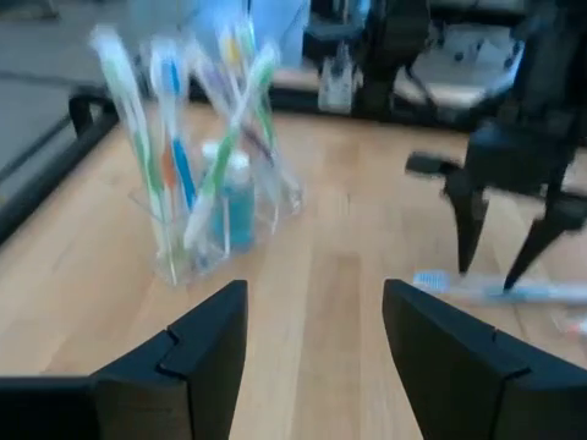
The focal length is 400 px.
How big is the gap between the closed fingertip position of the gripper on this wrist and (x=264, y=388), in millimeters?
210

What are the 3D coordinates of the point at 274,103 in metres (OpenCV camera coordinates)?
(-0.030, -0.181, 0.616)

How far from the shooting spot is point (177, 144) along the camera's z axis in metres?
0.316

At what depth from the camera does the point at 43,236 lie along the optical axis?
1.264 ft

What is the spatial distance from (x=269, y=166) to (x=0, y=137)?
227.2cm

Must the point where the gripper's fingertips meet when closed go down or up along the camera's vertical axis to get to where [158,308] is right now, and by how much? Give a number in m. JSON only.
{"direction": "down", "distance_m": 0.056}

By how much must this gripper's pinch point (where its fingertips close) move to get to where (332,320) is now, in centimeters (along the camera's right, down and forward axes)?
(2.7, 6.6, 22.9)

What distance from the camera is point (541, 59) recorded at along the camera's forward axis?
0.963 ft

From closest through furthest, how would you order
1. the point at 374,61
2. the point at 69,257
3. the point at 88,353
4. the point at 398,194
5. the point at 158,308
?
the point at 88,353, the point at 158,308, the point at 69,257, the point at 398,194, the point at 374,61

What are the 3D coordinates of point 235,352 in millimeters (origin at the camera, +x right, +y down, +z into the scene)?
(-13, 29, 87)

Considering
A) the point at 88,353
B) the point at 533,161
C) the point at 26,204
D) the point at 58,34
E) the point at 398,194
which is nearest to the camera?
the point at 533,161

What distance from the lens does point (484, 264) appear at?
15.93 inches

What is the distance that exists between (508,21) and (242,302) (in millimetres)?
1196

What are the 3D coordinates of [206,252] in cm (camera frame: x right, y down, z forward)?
(-8.1, 3.0, 36.1)

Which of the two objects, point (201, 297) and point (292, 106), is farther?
point (292, 106)

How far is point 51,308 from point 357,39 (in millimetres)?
517

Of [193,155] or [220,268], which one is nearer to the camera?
[193,155]

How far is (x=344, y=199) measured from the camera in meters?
0.466

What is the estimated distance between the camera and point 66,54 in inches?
114.48

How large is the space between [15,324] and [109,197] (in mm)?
170

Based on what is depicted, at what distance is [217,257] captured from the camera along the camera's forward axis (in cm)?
37.3

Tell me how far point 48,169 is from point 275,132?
296 millimetres

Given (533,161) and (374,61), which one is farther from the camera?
(374,61)

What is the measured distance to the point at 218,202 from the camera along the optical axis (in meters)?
0.336

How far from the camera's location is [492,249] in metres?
0.421

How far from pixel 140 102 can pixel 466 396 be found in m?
0.283

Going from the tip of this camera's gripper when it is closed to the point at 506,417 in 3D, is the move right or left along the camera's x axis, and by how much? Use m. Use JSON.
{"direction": "right", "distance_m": 0.026}
